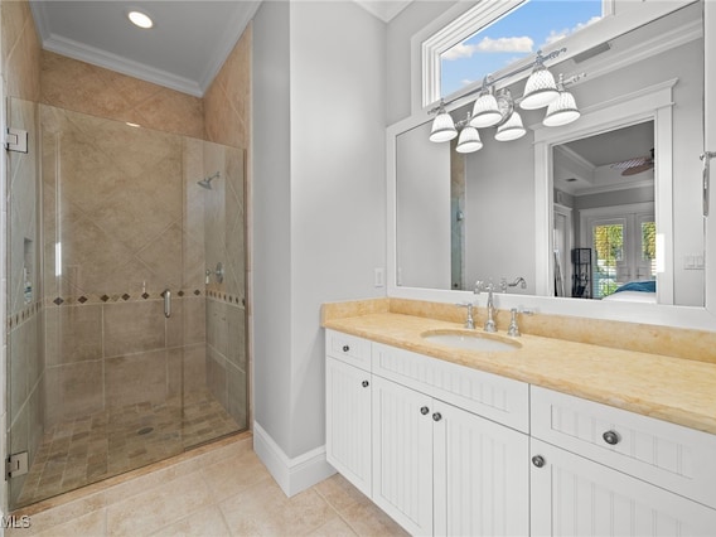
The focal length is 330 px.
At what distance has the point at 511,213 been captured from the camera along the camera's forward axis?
1585mm

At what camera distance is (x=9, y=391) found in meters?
1.40

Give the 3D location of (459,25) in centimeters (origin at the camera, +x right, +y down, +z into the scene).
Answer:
(55, -133, 181)

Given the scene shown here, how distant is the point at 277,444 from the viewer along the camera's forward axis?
70.3 inches

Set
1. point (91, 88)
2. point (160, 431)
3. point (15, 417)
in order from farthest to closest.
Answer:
1. point (91, 88)
2. point (160, 431)
3. point (15, 417)

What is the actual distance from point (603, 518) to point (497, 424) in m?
0.29

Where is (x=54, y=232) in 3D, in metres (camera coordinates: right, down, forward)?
(-1.73, -0.20, 1.80)

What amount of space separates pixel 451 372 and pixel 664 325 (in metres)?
0.72

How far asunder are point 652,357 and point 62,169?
9.47 ft

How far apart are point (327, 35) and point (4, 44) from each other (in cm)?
151

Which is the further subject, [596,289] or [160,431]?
[160,431]

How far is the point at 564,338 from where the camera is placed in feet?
4.46

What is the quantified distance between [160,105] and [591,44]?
122 inches

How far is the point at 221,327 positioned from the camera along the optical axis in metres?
2.29

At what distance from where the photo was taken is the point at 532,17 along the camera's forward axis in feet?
5.17

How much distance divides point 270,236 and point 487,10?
165 centimetres

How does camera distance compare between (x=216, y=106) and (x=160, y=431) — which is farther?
(x=216, y=106)

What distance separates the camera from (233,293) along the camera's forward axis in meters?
2.24

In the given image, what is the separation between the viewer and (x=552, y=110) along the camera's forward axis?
1396 millimetres

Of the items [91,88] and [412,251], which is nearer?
[412,251]

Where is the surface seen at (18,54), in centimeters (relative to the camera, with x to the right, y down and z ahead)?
(-179, -112, 165)

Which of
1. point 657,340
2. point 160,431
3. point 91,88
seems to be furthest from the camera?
point 91,88

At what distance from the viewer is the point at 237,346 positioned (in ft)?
7.28
